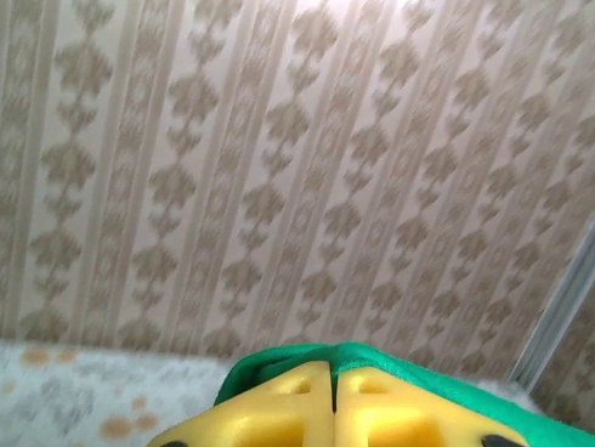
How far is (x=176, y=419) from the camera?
0.696m

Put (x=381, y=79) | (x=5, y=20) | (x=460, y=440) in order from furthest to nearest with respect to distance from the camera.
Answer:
(x=381, y=79)
(x=5, y=20)
(x=460, y=440)

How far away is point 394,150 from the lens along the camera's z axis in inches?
30.44

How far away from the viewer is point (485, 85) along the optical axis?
0.761 metres

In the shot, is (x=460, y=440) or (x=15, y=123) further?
(x=15, y=123)

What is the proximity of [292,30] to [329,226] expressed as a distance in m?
0.319

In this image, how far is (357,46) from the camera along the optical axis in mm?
689

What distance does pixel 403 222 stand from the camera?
0.838 meters

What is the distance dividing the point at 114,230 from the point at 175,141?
0.165 metres

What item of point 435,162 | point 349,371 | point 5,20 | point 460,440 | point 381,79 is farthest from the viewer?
point 435,162

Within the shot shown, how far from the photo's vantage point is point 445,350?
3.271ft

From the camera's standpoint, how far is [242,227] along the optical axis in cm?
76.9

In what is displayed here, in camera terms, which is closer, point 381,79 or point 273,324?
point 381,79

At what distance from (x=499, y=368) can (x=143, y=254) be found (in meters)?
0.824

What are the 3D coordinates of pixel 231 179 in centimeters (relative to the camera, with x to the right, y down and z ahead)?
(-10.0, -6.8, 73.1)

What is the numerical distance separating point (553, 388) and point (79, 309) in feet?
3.176

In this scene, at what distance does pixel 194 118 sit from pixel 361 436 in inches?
25.95

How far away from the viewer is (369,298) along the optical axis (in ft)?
2.919

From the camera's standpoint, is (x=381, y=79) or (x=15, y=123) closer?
(x=15, y=123)

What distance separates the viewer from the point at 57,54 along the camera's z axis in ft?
1.994

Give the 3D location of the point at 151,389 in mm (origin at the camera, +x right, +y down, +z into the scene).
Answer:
(-222, 252, 736)

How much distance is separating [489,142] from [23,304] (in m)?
0.800

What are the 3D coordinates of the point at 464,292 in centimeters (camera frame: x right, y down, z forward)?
(33.8, 13.9, 94.2)
